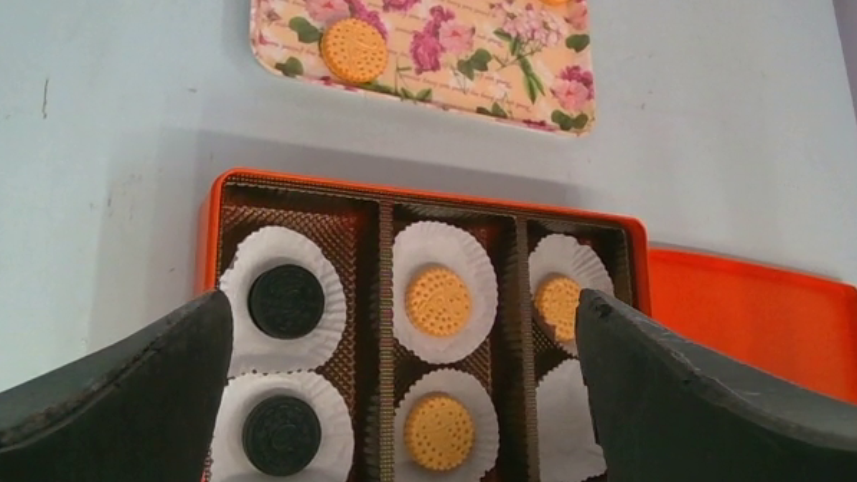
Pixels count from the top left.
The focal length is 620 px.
- Would the white paper cup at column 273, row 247 require a move to the left to line up with the stationary gripper? Return a boolean.
- false
- Taking the black packed cookie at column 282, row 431 as the reference point, is the flowered tray at column 488, row 49 to the right or to the left in the picture?
- right
- fingertips past the flowered tray at column 488, row 49 after moving the gripper 22 inches forward? Return a boolean.
- true
